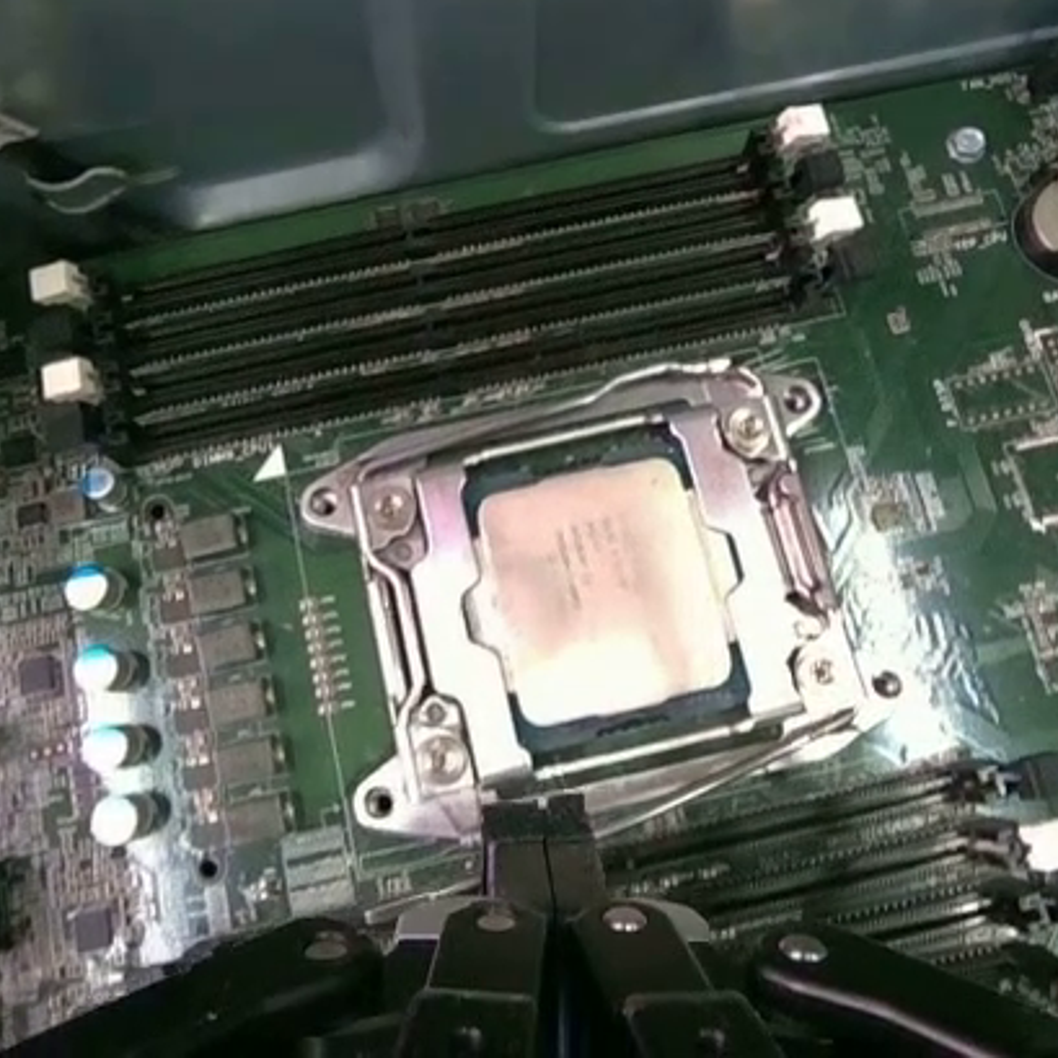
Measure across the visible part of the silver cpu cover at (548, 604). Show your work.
Actual size ≈ 8.3 cm
Endpoints: (378, 638), (823, 551)
Size in pixels = √((823 − 378)² + (638 − 551)²) = 453 px
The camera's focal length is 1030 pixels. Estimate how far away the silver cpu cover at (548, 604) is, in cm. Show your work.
Distance from the camera = focal length × actual size ÷ size in pixels = 1030 × 8.3 ÷ 453 = 18.9 cm
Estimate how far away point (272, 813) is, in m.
0.176
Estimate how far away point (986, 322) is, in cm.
20.5
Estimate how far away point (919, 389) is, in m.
0.202
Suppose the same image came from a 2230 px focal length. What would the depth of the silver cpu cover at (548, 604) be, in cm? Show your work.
Distance from the camera = focal length × actual size ÷ size in pixels = 2230 × 8.3 ÷ 453 = 40.9 cm
